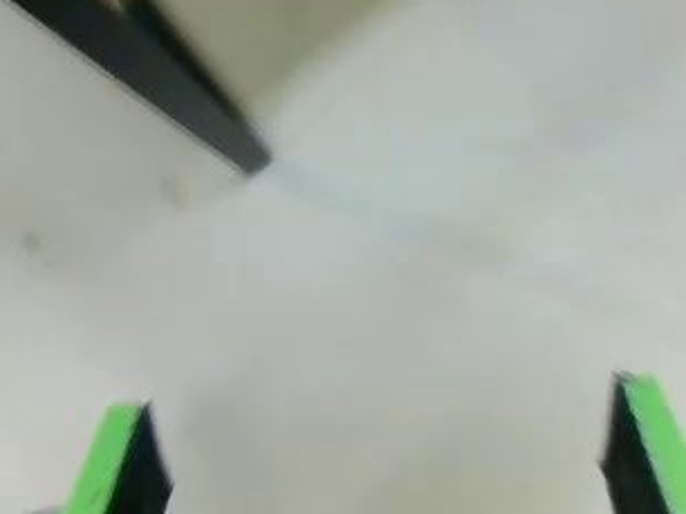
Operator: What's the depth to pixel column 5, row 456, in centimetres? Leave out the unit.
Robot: 29.0
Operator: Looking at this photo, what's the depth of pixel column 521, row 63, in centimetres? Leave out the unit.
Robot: 28.0
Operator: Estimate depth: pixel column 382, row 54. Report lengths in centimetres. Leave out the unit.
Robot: 28.5
